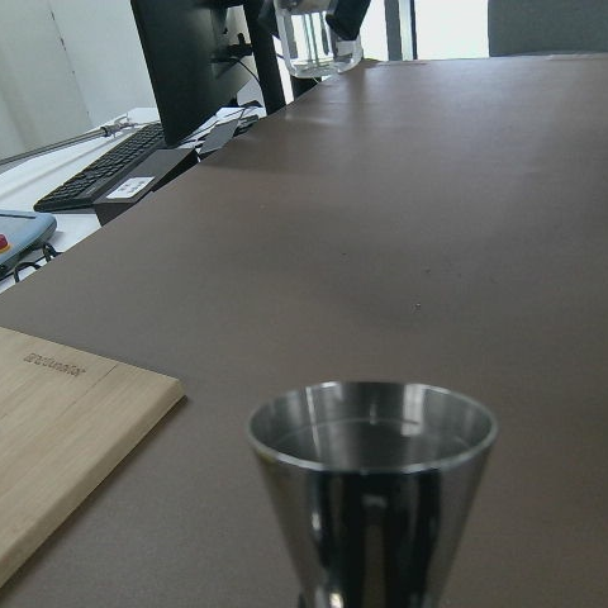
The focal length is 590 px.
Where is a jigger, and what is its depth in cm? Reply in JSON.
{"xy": [362, 512], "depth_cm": 10.8}
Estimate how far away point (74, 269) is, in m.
0.674
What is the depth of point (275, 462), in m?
0.111
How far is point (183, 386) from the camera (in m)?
0.474
